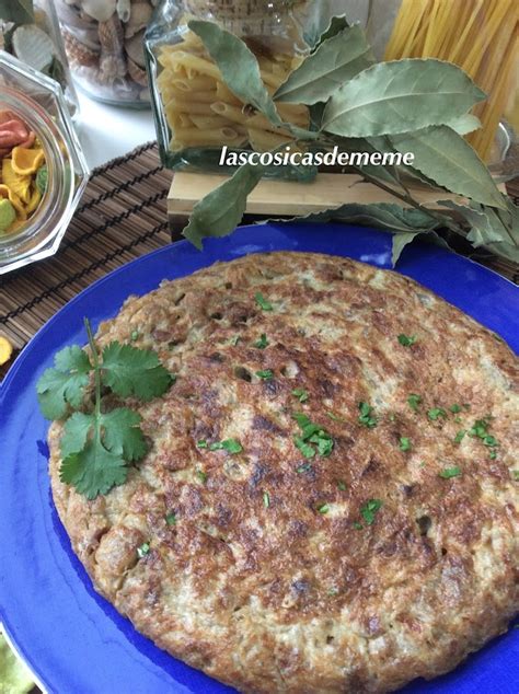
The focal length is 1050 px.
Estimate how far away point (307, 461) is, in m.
0.447
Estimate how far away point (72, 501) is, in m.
0.448
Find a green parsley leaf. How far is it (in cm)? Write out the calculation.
Position in the image: (64, 382)
Edge pixels: (46, 418), (80, 348)
Apparent size = sqrt((80 - 46)**2 + (418 - 348)**2) = 78 px
Actual size ~ 3.5 cm
Distance = focal length * actual size / apparent size = 1050 * 3.5 / 78 = 47.1 cm
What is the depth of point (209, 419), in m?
0.462
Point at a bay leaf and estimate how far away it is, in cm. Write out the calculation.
Position in the image: (400, 97)
Edge pixels: (324, 113), (473, 83)
Apparent size = sqrt((473 - 324)**2 + (113 - 83)**2) = 152 px
Actual size ~ 7.1 cm
Distance = focal length * actual size / apparent size = 1050 * 7.1 / 152 = 49.0 cm
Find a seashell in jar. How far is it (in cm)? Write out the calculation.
Position in the image: (33, 46)
Edge pixels: (16, 29), (49, 64)
Apparent size = sqrt((49 - 16)**2 + (64 - 29)**2) = 48 px
Actual size ~ 2.8 cm
Distance = focal length * actual size / apparent size = 1050 * 2.8 / 48 = 61.2 cm
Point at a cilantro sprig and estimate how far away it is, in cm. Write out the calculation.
Position in the image: (100, 428)
Edge pixels: (89, 498), (111, 343)
Apparent size = sqrt((111 - 89)**2 + (498 - 343)**2) = 157 px
Actual size ~ 6.8 cm
Distance = focal length * actual size / apparent size = 1050 * 6.8 / 157 = 45.5 cm
